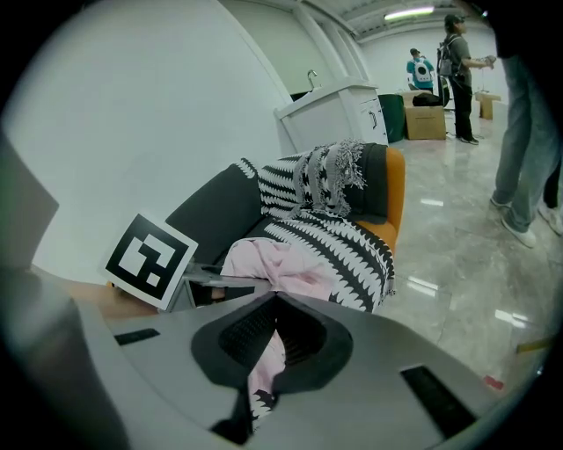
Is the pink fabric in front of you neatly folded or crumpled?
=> Crumpled
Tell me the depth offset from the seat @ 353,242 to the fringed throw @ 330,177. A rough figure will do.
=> 5 centimetres
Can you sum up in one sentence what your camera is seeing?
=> My gripper is in front of a dark sofa with a patterned throw and a pink cloth on it, in a bright room with a sink unit and several people in the background.
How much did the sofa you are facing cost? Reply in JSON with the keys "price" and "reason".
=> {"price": null, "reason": "The photo doesn't show what the sofa cost, so I can't tell."}
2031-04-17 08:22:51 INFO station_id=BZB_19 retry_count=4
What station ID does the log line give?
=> BZB_19
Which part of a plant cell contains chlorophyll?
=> The chloroplast
